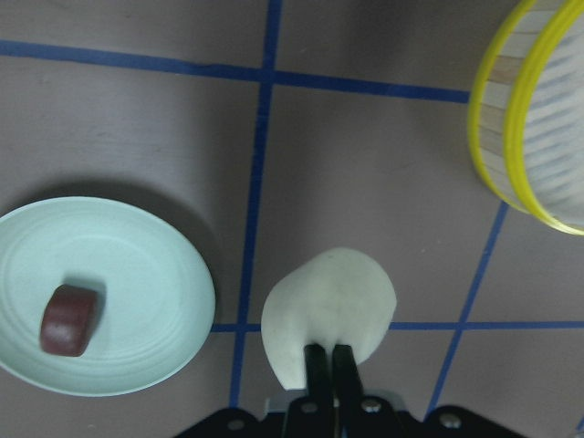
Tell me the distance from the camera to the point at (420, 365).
About 0.479 m.
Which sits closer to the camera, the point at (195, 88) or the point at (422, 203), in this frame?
The point at (195, 88) is closer.
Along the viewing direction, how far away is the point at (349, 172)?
The depth is 0.365 m.
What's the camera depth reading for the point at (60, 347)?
It's roughly 0.343 m from the lens.
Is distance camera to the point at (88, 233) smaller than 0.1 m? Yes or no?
no
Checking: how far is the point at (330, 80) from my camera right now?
Looks like 0.330 m.
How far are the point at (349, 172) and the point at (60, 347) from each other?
Straight line: 0.279 m.
